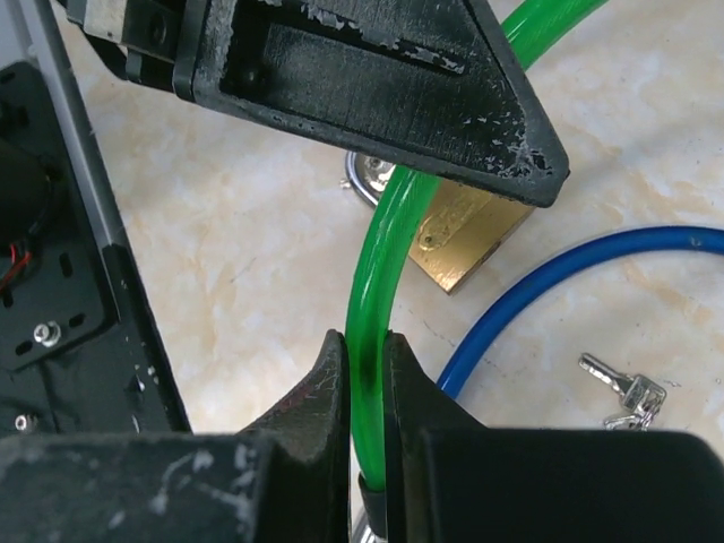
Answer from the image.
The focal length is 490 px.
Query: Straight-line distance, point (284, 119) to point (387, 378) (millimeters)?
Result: Best guess: 61 millimeters.
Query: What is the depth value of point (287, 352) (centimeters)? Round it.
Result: 26 centimeters or so.
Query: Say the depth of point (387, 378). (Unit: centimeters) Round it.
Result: The camera is 11 centimeters from point (387, 378).
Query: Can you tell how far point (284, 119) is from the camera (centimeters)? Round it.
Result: It's roughly 11 centimeters from the lens.
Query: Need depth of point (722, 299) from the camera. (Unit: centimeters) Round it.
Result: That's 22 centimeters.
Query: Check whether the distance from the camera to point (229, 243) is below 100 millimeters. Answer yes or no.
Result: no
